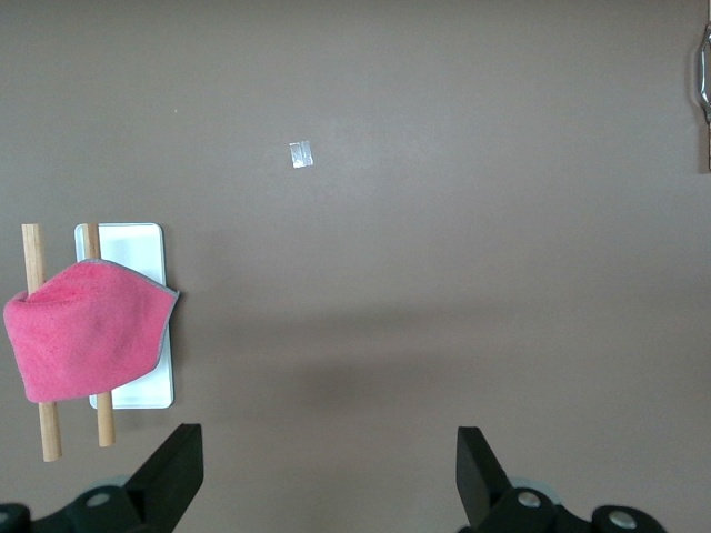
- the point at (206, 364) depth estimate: 55.7cm
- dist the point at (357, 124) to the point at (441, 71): 12.1cm
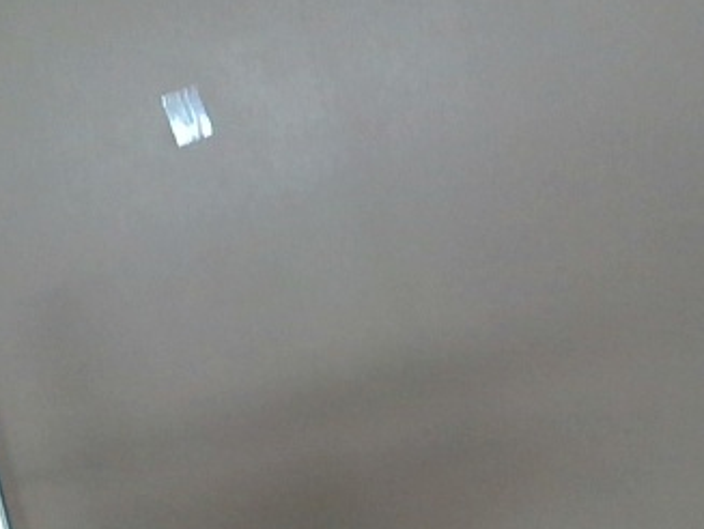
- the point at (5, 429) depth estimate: 54.7cm
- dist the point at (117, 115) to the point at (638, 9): 34.9cm
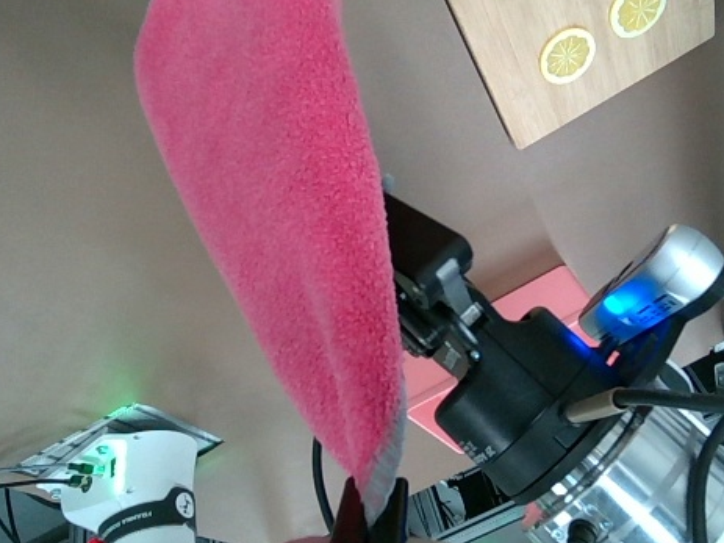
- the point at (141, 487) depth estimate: 84.6cm
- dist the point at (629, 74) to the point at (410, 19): 27.5cm
